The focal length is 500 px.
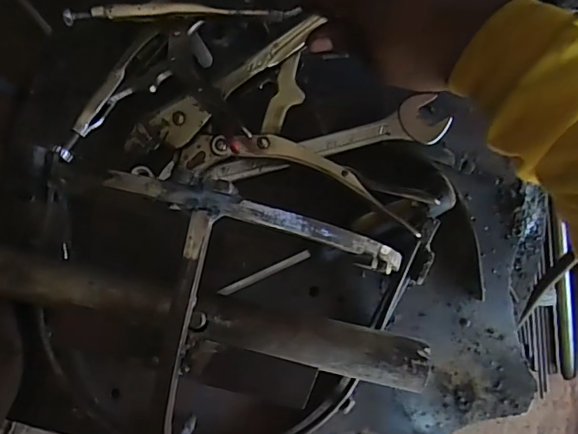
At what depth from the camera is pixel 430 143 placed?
36.2cm

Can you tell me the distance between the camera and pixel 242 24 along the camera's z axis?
0.401m

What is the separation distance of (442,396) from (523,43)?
0.242m

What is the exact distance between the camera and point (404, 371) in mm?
306

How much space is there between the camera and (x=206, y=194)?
24.9 cm

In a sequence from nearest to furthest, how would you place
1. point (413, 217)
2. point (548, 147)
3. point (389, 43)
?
point (548, 147), point (389, 43), point (413, 217)

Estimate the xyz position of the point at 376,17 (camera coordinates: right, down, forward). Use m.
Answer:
(0.051, -0.117, 0.291)

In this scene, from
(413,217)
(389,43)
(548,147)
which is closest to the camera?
(548,147)

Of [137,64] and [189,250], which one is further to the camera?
[137,64]

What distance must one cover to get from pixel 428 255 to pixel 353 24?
15.6cm

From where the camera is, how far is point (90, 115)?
35.0cm

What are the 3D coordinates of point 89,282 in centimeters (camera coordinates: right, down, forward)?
(-12.3, 4.0, 30.8)

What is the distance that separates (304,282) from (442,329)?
10.6cm

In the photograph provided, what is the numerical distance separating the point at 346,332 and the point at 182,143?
174 millimetres

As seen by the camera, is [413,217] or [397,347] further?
[413,217]

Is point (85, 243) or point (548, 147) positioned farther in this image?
point (85, 243)

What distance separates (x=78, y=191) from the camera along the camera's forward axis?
0.363m

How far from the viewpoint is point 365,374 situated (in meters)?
0.309

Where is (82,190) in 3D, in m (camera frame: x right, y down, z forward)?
(-0.151, -0.019, 0.365)

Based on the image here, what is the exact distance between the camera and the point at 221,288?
36.2cm

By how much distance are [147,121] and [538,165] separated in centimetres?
25.7

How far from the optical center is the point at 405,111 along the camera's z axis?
36.1 centimetres

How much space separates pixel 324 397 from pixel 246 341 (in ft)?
0.276
